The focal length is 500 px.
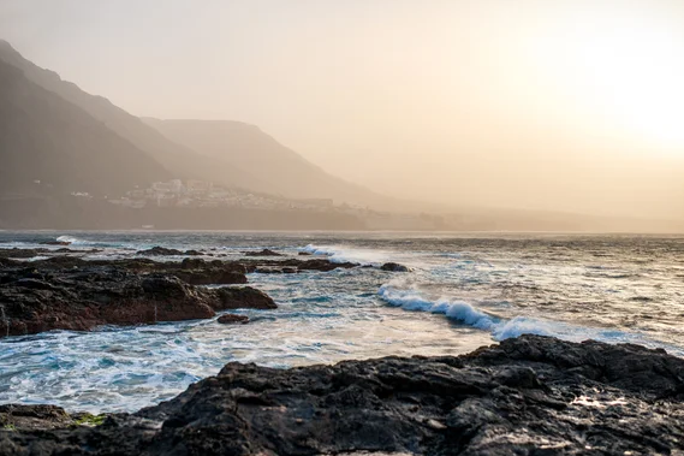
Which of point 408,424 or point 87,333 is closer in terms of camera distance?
point 408,424

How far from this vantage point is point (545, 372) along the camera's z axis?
6.78 meters

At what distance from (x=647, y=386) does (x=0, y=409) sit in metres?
7.96

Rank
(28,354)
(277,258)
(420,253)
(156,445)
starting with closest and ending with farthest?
(156,445) → (28,354) → (277,258) → (420,253)

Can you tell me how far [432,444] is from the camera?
4792 mm

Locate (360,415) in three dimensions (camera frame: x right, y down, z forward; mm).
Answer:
(182, 1896, 5056)

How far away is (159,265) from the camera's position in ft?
102

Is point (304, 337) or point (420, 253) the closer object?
point (304, 337)

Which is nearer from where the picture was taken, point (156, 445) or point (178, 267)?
point (156, 445)

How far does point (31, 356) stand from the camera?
35.6 feet

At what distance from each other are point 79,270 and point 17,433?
687 inches

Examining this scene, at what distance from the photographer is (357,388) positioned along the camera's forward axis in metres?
5.51

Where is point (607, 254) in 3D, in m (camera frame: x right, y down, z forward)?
(31.98, 3.20, 60.45)

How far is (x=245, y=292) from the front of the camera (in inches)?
731

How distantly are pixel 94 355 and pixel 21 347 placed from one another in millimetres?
2401

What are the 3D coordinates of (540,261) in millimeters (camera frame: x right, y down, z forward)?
(18412, 3139, 46586)

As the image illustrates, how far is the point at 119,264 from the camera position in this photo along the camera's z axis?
1187 inches

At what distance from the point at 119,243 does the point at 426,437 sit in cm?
7567

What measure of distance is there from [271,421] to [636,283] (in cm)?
3012

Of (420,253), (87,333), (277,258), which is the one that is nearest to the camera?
(87,333)

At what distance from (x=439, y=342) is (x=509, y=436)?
8105 mm

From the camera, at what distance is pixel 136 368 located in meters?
9.70

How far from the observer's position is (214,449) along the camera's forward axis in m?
4.00
